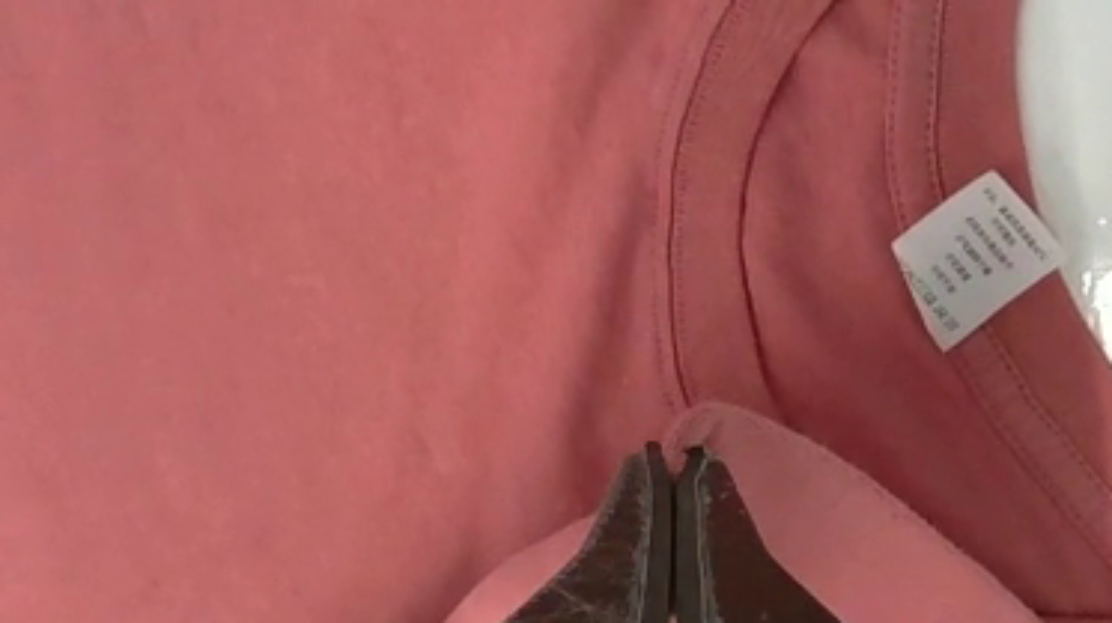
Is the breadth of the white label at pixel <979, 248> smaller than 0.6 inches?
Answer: no
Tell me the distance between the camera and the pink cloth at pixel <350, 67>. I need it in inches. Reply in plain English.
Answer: Estimated at 11.3 inches.
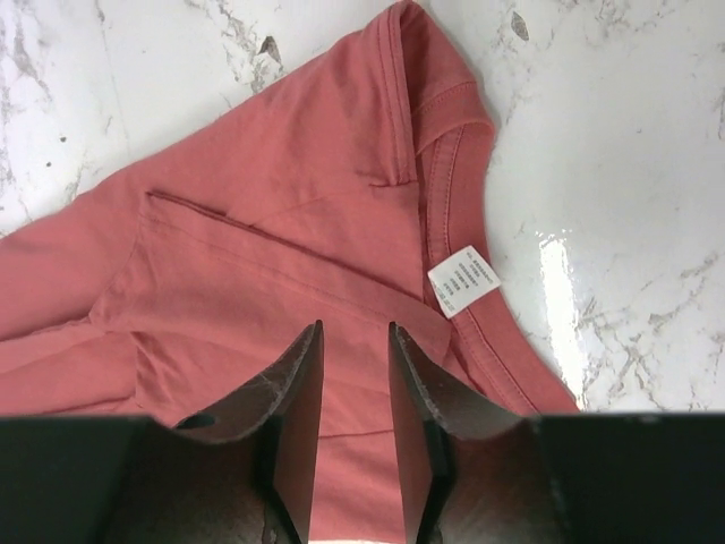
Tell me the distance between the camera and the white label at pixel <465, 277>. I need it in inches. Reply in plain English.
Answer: Estimated at 8.9 inches.
